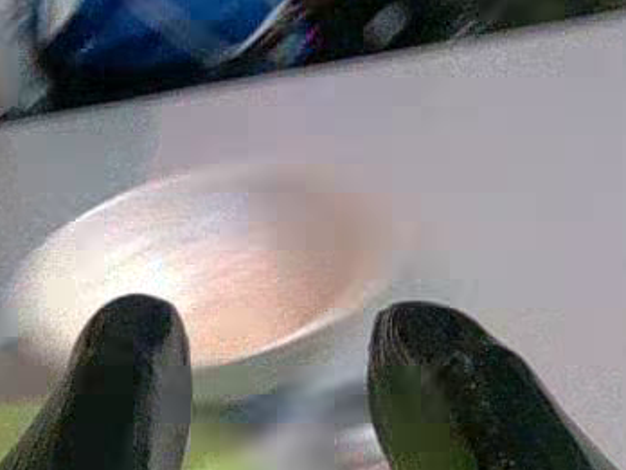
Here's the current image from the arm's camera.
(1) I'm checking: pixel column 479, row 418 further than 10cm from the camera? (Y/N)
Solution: N.
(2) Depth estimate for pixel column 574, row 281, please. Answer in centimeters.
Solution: 37.8cm.
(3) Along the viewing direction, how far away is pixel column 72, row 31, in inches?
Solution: 30.1in.
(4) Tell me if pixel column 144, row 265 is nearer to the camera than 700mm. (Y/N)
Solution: Y.
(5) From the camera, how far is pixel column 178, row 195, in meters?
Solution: 0.383m.
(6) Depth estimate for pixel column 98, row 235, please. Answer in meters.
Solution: 0.363m.
